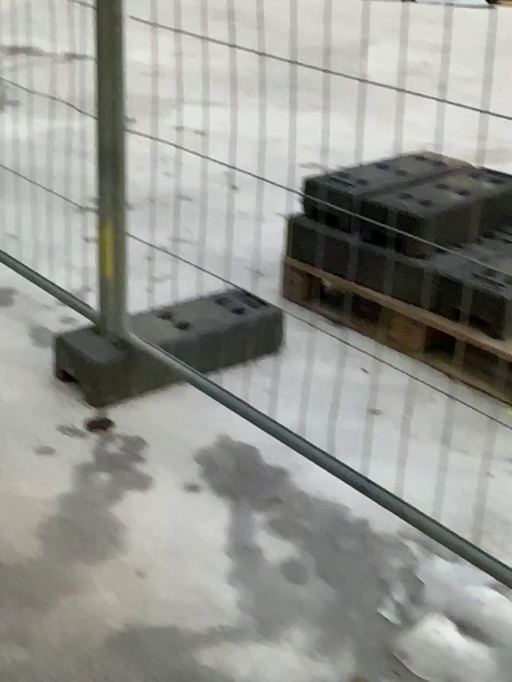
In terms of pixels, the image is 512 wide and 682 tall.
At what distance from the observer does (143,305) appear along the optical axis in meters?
3.48

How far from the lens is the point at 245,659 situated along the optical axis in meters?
2.14

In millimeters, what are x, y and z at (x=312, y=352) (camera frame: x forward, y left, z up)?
(3347, -173, -34)

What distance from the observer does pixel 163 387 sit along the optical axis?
3116 millimetres

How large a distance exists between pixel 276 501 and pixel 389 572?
36cm

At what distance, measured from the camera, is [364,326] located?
345cm

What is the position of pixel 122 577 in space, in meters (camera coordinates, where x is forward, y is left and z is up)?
(2.36, 0.28, -0.49)

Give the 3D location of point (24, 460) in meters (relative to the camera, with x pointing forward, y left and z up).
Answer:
(2.77, 0.57, -0.29)

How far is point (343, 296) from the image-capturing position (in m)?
3.48

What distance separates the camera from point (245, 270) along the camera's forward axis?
12.6ft

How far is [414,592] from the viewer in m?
2.32

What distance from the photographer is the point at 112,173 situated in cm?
286

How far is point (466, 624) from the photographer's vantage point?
2235mm
